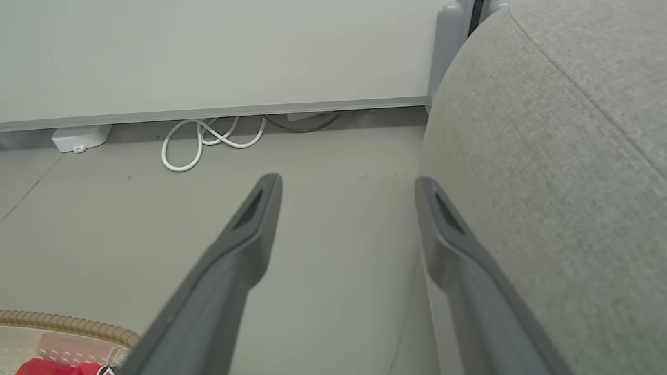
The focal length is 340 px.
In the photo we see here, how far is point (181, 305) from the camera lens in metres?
0.067

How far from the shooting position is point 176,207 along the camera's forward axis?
0.566 meters

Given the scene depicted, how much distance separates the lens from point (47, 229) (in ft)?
1.813

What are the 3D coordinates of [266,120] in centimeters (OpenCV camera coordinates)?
(-14.0, -14.2, 70.9)

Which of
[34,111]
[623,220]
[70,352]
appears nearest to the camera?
[623,220]

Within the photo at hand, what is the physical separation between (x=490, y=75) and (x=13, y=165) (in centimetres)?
87.3

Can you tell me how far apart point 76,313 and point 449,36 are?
65.8 centimetres

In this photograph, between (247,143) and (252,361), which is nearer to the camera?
(252,361)

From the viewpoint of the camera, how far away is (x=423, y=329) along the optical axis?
1.312ft

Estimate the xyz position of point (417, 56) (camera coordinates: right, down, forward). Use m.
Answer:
(0.140, -0.220, 0.547)

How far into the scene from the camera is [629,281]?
0.097 meters

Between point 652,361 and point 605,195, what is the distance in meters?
0.053

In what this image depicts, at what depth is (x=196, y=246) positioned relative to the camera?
50.8cm

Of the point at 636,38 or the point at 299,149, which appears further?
the point at 299,149

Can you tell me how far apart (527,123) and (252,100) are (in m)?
0.527

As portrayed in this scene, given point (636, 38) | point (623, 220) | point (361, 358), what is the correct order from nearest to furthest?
point (623, 220) < point (636, 38) < point (361, 358)

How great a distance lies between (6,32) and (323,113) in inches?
21.14

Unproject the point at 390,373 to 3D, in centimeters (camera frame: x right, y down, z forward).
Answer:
(6.2, 20.2, 37.2)

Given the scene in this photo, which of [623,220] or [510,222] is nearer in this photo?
[623,220]

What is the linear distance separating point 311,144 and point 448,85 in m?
0.409

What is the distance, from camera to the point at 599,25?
0.159 metres

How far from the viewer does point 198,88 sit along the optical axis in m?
0.590

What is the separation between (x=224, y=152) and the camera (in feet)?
2.147
